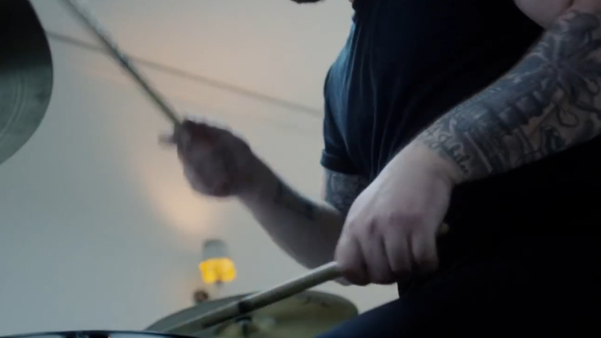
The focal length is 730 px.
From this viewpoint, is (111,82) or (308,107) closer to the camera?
(111,82)

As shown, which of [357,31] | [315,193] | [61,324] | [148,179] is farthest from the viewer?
[315,193]

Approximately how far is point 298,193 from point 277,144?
1444 mm

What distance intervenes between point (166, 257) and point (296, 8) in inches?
33.1

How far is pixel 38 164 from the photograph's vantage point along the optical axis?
196 cm

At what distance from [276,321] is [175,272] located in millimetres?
536

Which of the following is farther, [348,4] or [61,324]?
[348,4]

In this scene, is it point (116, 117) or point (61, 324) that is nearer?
point (61, 324)

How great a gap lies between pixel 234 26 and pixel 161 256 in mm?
728

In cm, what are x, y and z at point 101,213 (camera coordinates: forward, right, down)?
(199, -55, 12)

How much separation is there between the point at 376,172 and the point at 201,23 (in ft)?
4.76

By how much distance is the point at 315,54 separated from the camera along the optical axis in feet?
7.93

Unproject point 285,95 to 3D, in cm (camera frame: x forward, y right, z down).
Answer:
(253, -5, -25)

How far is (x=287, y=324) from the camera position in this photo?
5.29 feet

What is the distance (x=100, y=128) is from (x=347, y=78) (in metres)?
1.35

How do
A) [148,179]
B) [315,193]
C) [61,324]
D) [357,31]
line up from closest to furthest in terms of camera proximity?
[357,31]
[61,324]
[148,179]
[315,193]

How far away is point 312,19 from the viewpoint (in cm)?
227

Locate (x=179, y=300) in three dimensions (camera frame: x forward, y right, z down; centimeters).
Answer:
(203, -34, 36)

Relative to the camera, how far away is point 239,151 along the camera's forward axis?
3.49ft

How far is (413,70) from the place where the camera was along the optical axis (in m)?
0.77

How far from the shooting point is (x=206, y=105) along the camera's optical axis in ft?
7.87

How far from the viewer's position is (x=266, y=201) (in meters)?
1.07

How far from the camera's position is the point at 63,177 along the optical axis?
198 cm
